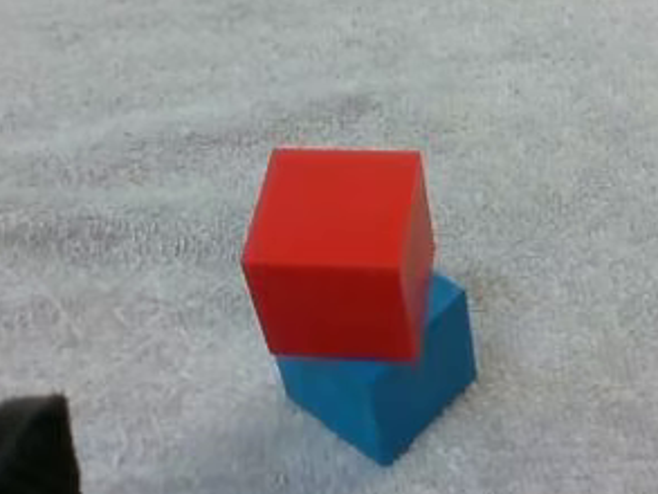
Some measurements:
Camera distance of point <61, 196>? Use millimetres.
468mm
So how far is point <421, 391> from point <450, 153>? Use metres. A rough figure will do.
0.11m
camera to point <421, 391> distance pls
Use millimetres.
374mm
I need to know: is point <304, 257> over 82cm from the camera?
No
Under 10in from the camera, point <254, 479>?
No
